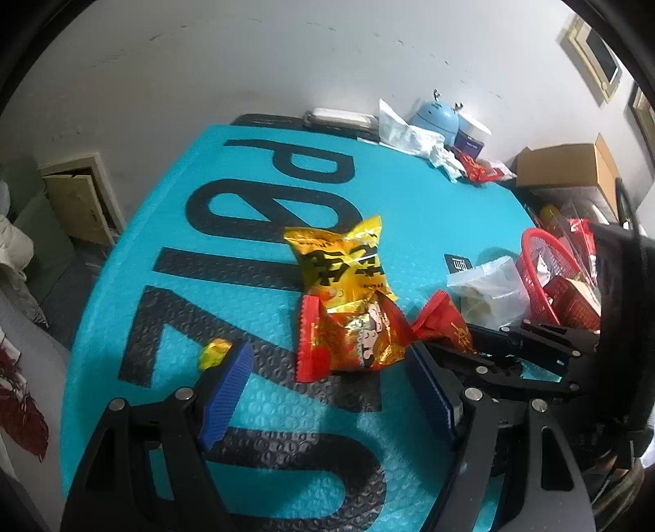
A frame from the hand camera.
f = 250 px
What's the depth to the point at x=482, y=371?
110 millimetres
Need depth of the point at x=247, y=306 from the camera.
166 millimetres
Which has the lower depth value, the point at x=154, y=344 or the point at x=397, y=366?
The point at x=154, y=344
